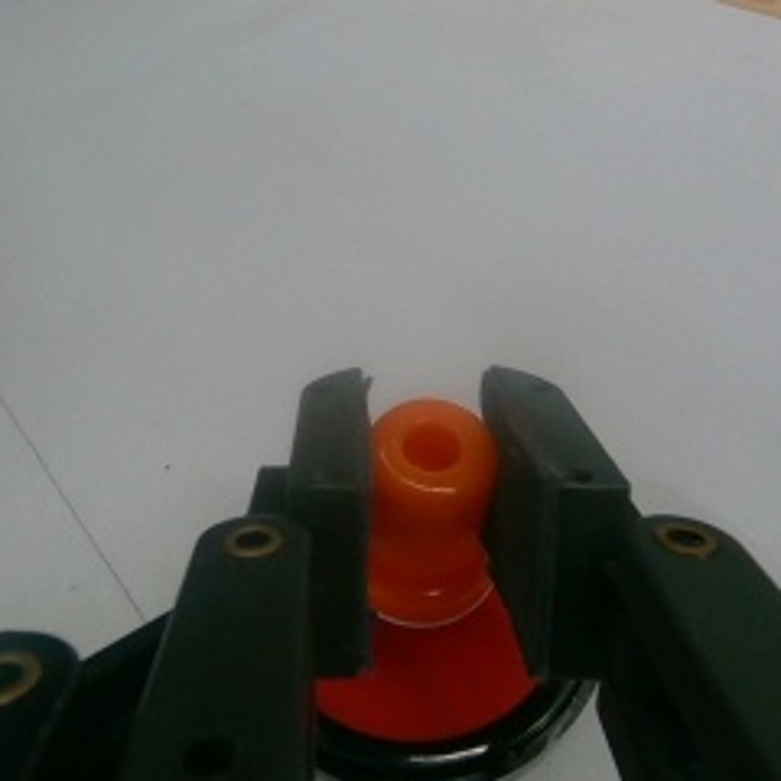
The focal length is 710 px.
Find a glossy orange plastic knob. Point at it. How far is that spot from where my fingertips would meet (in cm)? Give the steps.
Where the fingertips would meet: at (419, 430), depth ≈ 11.2 cm
Glossy orange plastic knob: at (434, 444), depth ≈ 9.6 cm
Forward = object depth - fingertip depth = 9.6 - 11.2 = -1.6 cm
Right of the fingertips ≈ 0.1 cm
Down from the fingertips ≈ 0.1 cm
Straight-line distance = √(forward² + right² + down²) = √((-1.6)² + 0.1² + 0.1²) = 1.6 cm
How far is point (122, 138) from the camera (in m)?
0.26
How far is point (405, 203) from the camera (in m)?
0.22
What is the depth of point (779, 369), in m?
0.16
